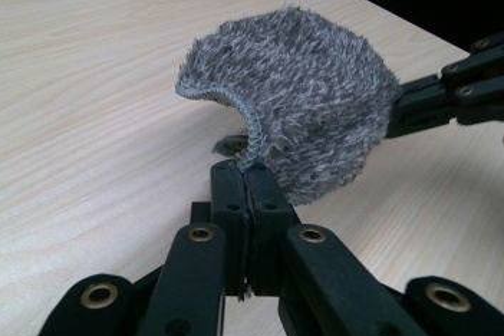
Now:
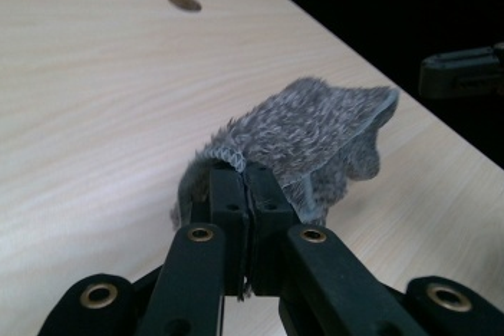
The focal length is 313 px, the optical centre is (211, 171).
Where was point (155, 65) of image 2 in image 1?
[121, 40]
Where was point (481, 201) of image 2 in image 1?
out of view
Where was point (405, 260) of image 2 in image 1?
[459, 233]
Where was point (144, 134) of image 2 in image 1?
[106, 118]
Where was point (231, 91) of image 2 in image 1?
hidden
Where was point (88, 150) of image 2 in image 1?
[35, 145]
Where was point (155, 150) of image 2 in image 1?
[121, 135]
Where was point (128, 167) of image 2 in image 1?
[85, 160]
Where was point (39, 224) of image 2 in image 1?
out of view
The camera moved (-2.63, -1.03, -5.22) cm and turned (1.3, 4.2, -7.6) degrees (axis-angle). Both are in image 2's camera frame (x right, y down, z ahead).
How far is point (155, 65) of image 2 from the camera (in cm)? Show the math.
Match in image 1: (121, 40)
Lens distortion: small
Without the rotation = (121, 40) rotated by (-1.3, -4.2, 7.6) degrees = (115, 33)
Disparity in x = 115 − 155 = -40 px
Pixels from centre = 115 − 211 = -96 px
Depth = (focal length × move right − pixels from centre × move ahead) ÷ disparity = (313 × (-2.63) − (-96) × (-5.22)) ÷ (-40) = (-823.19 − 501.12) ÷ (-40) = -1324.31 ÷ (-40) = 33.1 cm
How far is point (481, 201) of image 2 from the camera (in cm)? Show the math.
Match in image 1: out of view, so can't triangulate
Estimated depth ≈ 36.3 cm
